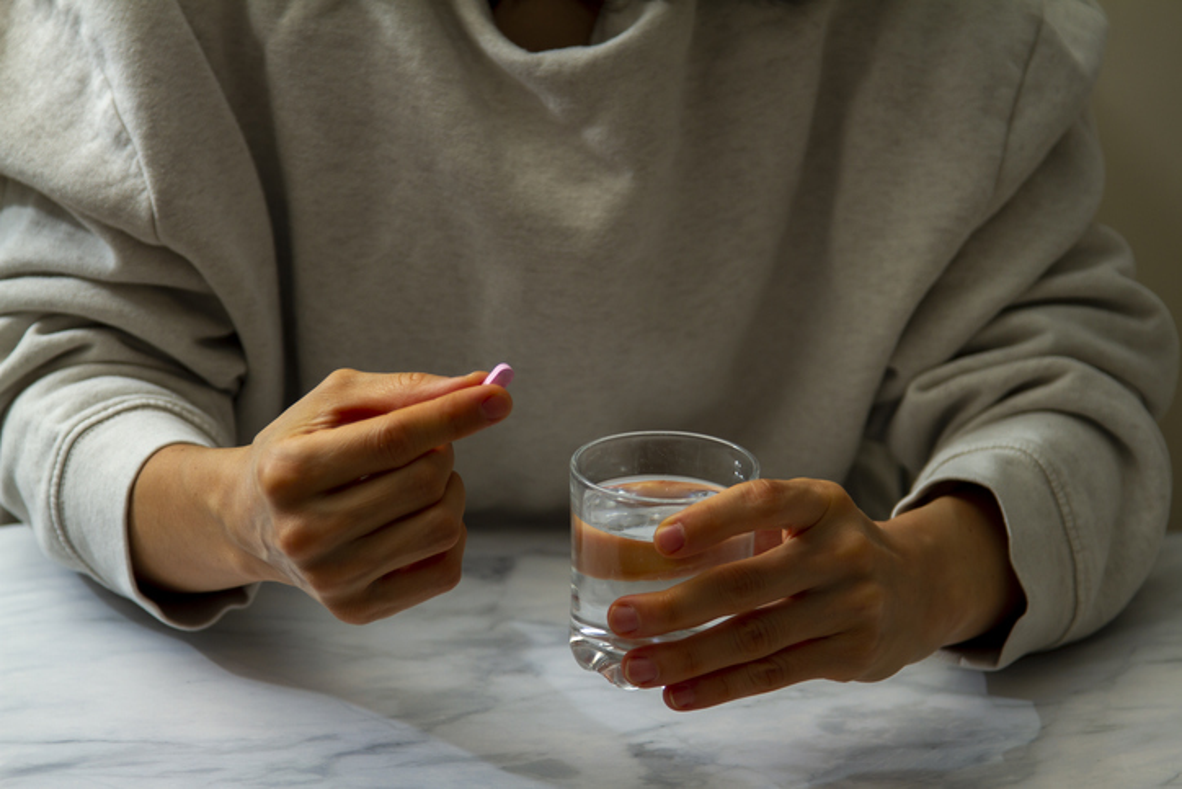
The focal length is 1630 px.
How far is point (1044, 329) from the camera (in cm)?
72.9
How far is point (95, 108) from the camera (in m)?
0.682
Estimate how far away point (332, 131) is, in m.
0.728
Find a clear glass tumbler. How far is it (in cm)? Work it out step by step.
Pixel: (629, 526)
Edges: (577, 660), (684, 435)
Size in pixels = sqrt((684 - 577)^2 + (660 - 435)^2) = 249 px
Physical size ≈ 9.0 cm
Depth = focal length * physical size / size in pixels = 1630 * 9.0 / 249 = 58.9 cm
